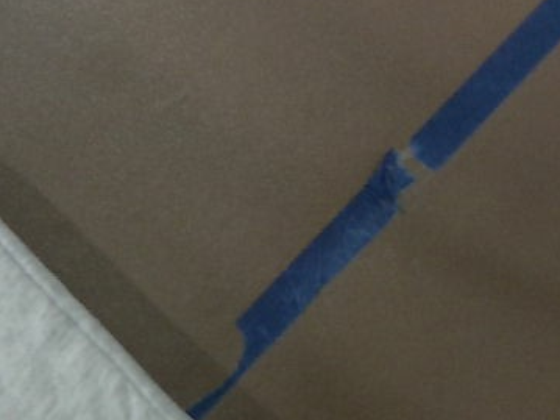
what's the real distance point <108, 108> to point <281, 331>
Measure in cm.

around 7.4 centimeters

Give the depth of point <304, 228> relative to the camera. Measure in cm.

around 17.5 centimeters

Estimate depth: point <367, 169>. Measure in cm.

around 17.7 centimeters

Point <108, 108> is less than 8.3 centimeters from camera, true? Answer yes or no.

no

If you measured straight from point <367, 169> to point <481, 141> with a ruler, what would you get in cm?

around 2.8 centimeters

